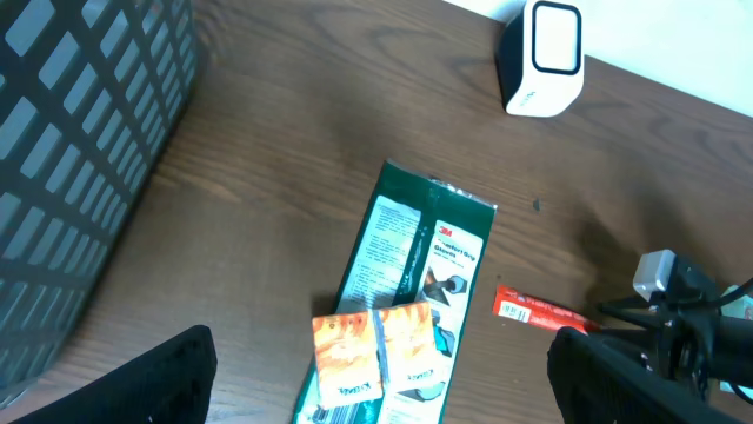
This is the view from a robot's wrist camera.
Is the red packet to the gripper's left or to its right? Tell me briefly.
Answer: Right, judging by the image.
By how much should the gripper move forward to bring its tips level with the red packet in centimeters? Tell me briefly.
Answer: Something like 26.9 cm.
